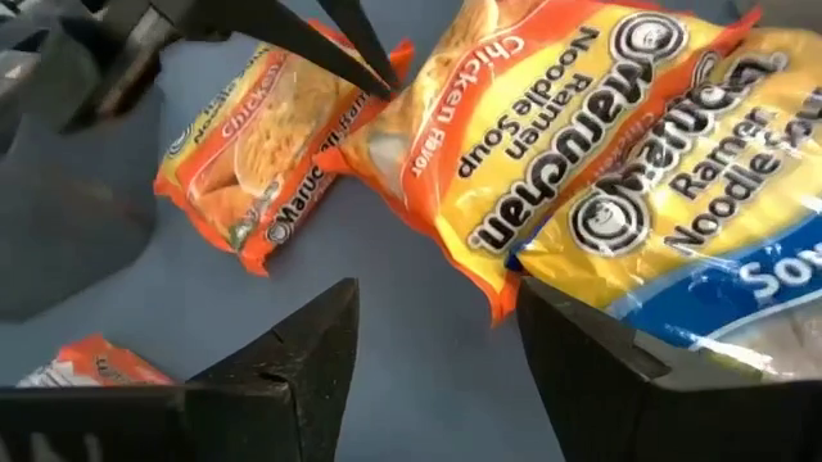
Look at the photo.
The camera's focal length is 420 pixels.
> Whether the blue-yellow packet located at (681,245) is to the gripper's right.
Yes
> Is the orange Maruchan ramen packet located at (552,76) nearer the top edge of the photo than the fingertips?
Yes
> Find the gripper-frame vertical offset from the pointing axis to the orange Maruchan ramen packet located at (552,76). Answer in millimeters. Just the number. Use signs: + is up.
54
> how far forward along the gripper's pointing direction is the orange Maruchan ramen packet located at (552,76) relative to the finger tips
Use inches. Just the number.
2.4
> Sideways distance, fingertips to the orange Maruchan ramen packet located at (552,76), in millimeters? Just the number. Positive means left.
-39
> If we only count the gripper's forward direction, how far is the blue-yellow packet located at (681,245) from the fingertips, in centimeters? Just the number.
1.0
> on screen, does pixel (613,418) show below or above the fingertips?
Below
